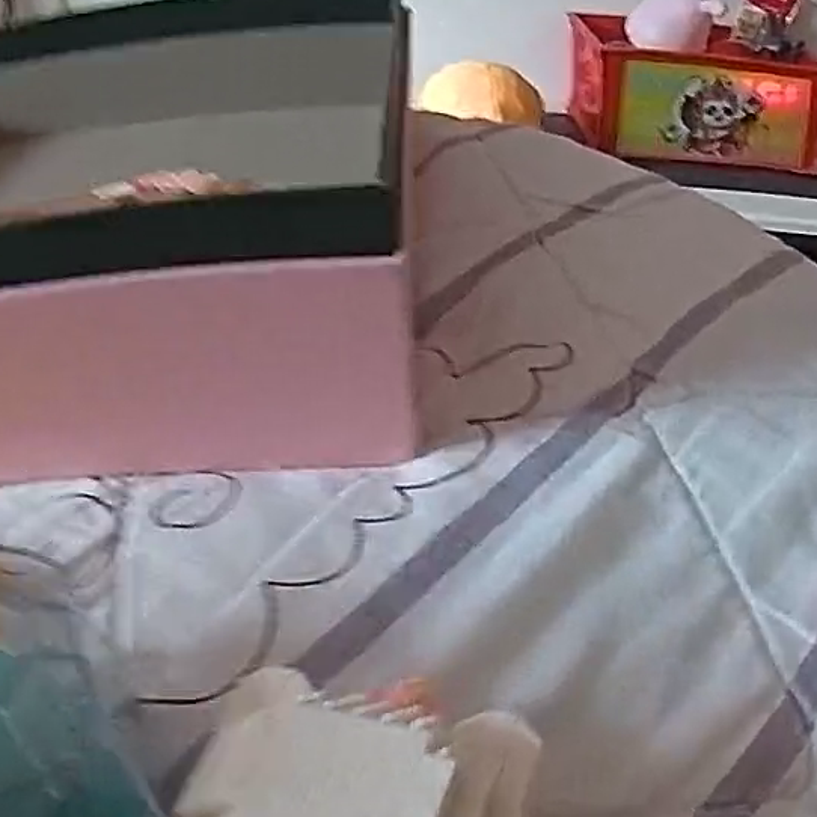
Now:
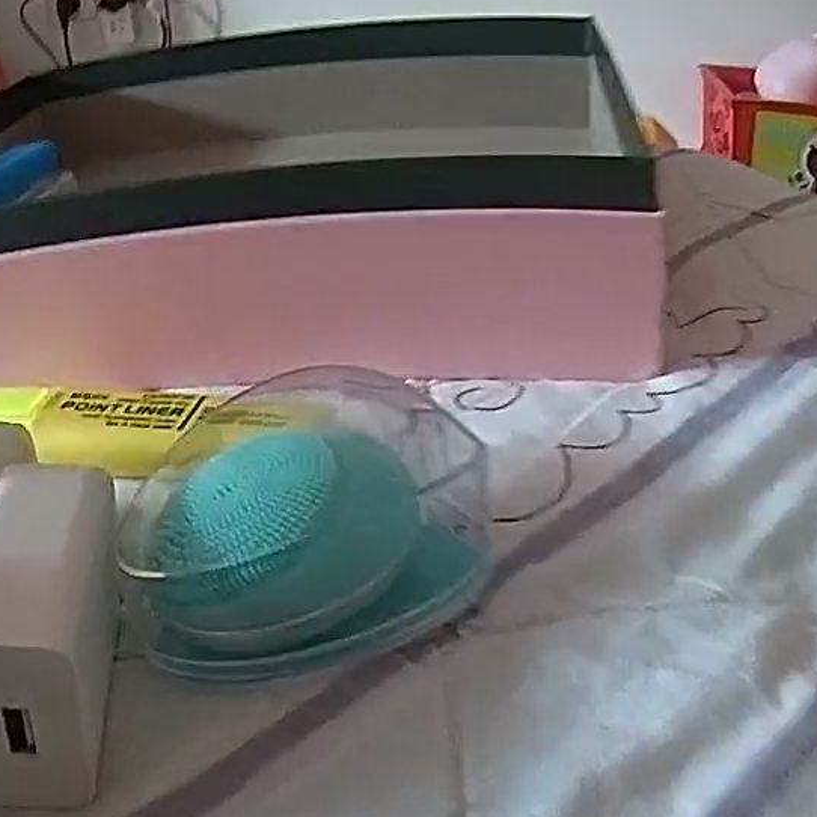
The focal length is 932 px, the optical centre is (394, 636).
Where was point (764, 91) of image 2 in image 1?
[636, 39]
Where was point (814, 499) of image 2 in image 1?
[601, 649]
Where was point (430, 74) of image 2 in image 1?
[215, 54]
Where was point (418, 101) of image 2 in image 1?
[203, 86]
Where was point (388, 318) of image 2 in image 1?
[74, 411]
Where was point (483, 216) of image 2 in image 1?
[168, 280]
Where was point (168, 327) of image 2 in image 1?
out of view
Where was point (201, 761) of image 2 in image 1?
out of view
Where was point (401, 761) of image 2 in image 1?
out of view
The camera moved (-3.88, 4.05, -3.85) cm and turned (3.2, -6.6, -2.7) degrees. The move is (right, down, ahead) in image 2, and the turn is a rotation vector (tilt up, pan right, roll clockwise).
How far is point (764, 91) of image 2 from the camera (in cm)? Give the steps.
Match in image 1: (636, 39)
Lens distortion: too large to triangulate
Depth by eye ≈ 100.1 cm
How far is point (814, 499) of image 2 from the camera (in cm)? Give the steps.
Match in image 1: (601, 649)
Lens distortion: too large to triangulate
Depth by eye ≈ 17.8 cm
